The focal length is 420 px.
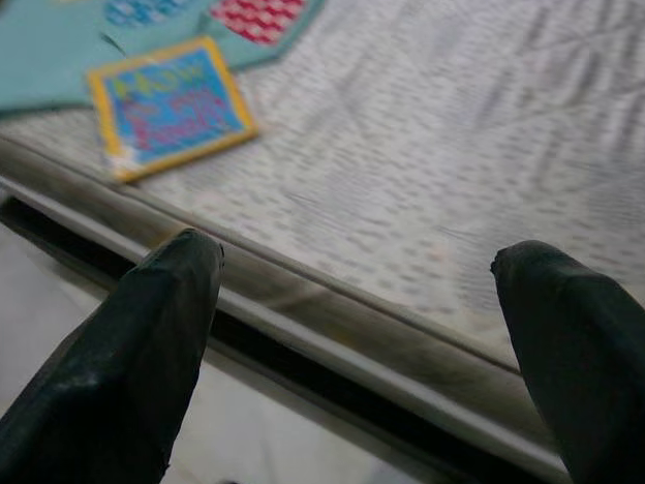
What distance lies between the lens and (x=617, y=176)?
1.225 feet

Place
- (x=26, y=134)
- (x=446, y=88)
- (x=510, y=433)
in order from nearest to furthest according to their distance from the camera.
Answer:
(x=510, y=433)
(x=446, y=88)
(x=26, y=134)

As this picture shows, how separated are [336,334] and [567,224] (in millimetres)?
219

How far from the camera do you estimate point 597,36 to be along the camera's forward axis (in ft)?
1.544

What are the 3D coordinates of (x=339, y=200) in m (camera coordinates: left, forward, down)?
(-0.016, 0.396, -0.039)

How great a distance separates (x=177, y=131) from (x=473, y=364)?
0.375 metres

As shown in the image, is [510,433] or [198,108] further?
[198,108]

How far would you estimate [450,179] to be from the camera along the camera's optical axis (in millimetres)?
392

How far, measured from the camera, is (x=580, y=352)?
6.9 cm

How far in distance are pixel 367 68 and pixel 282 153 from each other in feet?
0.503

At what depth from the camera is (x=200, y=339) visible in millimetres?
87

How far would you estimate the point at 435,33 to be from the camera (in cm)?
50.6

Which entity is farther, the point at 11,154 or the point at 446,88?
the point at 11,154

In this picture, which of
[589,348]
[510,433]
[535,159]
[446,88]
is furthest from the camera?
[446,88]

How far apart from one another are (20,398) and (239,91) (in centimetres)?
48.3

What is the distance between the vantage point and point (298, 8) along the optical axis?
1.844 ft

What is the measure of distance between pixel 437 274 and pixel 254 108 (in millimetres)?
282

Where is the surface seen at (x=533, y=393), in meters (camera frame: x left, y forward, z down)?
(-0.044, 0.087, 0.031)

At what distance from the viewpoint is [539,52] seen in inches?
18.44

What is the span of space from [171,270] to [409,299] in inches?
11.19

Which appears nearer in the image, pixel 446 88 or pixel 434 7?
pixel 446 88

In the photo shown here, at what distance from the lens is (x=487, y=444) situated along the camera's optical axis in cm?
37.3

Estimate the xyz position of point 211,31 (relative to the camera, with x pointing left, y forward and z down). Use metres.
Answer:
(0.148, 0.555, -0.280)
